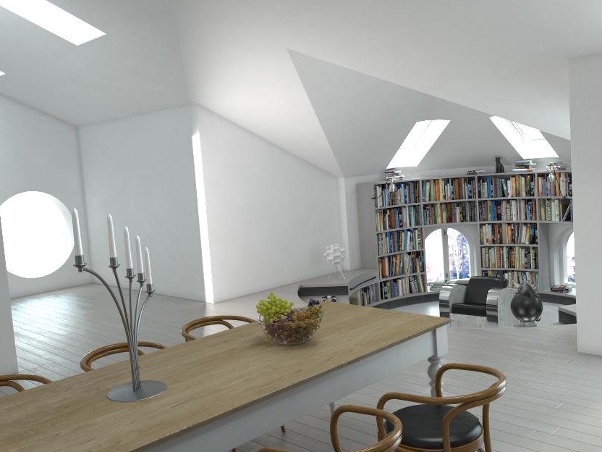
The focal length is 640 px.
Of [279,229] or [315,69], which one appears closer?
[315,69]

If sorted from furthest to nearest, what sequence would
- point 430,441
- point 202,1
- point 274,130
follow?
point 274,130, point 202,1, point 430,441

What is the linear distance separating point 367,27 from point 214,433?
12.8ft

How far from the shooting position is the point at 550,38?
197 inches

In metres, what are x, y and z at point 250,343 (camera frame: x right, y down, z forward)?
(-0.28, 0.65, 3.54)

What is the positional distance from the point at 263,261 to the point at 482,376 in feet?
14.8

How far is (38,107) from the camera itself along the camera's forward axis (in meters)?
9.97

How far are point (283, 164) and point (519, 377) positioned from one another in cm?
518

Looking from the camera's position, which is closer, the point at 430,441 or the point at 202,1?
the point at 430,441

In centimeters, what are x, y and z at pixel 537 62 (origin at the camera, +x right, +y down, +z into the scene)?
(200, -137, 540)

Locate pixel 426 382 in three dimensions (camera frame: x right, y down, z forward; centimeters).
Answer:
(97, 122, 500)

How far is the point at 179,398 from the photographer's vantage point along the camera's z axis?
277 centimetres

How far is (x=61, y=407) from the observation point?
9.08 ft

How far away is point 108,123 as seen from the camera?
9.84 metres

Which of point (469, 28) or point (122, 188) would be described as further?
point (122, 188)

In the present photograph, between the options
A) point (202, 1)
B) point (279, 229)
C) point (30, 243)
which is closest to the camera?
point (202, 1)

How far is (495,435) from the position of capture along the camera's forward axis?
13.1 ft

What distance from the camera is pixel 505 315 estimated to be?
833 centimetres

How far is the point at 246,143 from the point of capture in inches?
347

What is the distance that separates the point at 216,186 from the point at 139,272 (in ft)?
18.0

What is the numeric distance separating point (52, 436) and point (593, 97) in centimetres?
461

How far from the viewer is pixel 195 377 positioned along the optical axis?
303 cm

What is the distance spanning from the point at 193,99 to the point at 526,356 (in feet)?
16.4
